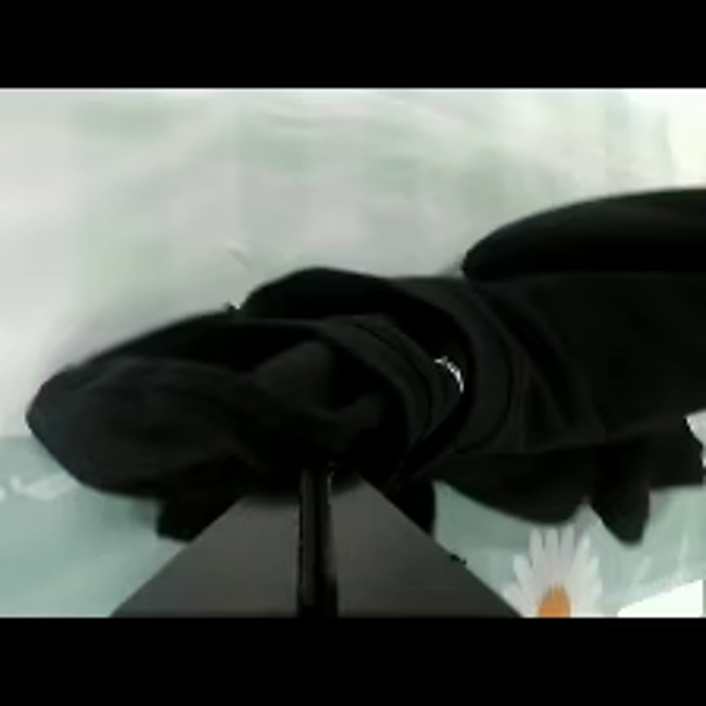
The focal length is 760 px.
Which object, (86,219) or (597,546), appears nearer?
(86,219)

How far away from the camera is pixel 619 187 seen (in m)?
0.562

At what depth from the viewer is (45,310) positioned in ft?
0.969

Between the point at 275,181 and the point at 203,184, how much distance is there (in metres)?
0.041

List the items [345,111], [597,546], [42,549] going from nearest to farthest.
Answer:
[42,549] < [345,111] < [597,546]

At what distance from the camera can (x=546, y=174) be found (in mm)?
507

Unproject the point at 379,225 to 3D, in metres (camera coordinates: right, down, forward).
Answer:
(0.028, -0.076, 0.411)

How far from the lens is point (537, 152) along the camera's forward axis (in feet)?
1.647

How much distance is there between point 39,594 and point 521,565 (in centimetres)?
30.2

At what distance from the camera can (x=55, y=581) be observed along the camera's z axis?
0.289 m

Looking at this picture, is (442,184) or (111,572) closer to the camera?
(111,572)

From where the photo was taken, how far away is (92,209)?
0.311 m

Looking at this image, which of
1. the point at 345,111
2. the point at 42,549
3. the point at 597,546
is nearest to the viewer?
the point at 42,549

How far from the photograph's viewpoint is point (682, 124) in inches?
24.60

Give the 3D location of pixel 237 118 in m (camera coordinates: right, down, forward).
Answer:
(-0.043, -0.118, 0.359)

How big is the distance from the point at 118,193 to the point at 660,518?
48.1cm

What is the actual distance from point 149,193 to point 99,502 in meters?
0.132

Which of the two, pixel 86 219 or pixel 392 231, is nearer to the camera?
pixel 86 219

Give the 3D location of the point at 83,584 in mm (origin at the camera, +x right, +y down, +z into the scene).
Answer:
(-96, 86, 296)

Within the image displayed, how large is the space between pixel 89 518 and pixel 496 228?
0.992 ft

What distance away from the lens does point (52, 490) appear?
0.291m

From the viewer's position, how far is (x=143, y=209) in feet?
1.066
